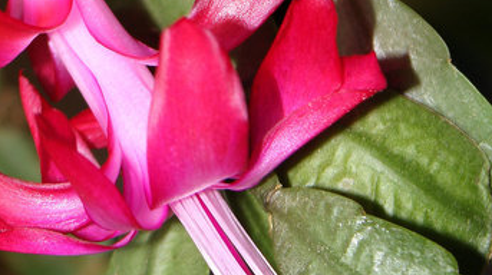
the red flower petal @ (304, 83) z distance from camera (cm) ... 20
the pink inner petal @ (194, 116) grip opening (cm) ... 1
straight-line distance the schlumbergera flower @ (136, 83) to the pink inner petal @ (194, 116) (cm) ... 2
